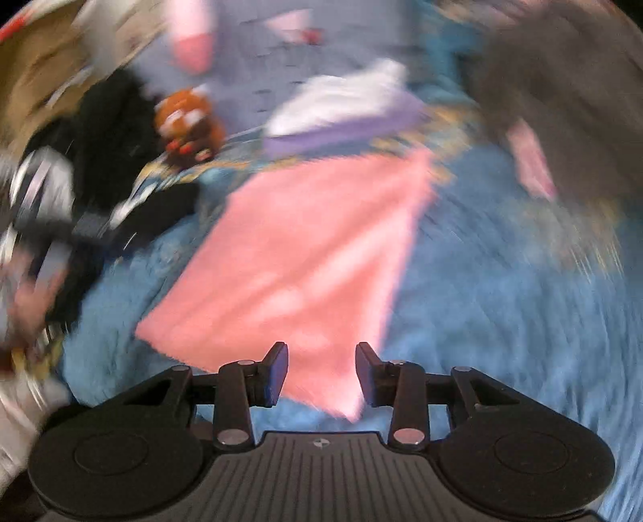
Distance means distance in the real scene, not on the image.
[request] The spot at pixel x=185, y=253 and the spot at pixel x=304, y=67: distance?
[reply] about 0.521 meters
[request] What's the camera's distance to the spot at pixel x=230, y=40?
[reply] about 0.590 meters
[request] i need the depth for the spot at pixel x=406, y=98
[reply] about 0.418 meters
